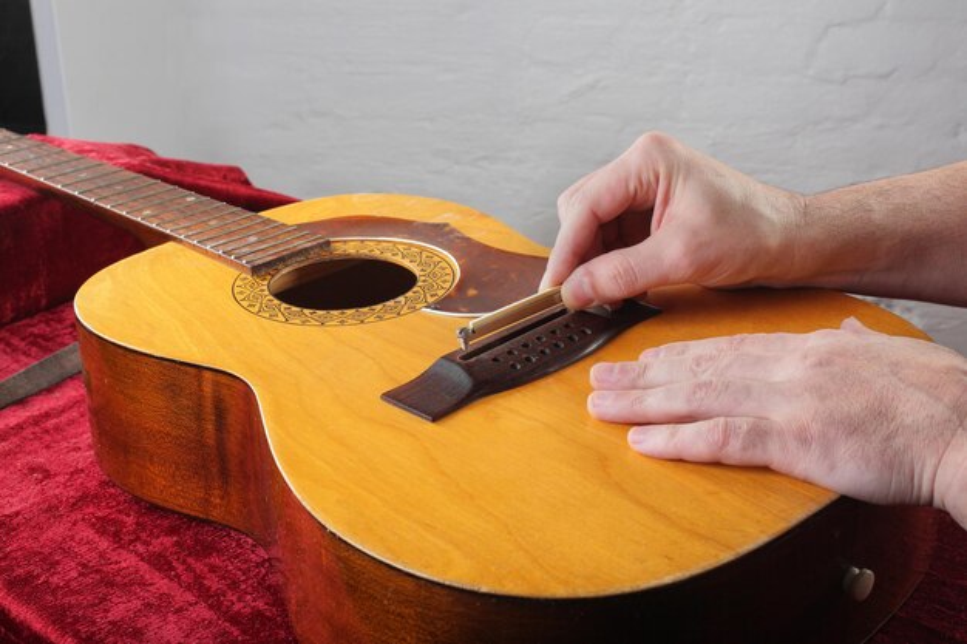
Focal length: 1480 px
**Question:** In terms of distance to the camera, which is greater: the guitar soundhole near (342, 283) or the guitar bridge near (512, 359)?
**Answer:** The guitar soundhole

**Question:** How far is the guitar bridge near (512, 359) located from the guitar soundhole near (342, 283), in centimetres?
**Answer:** About 23.0 centimetres

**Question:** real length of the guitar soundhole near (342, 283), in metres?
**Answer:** About 0.102 metres

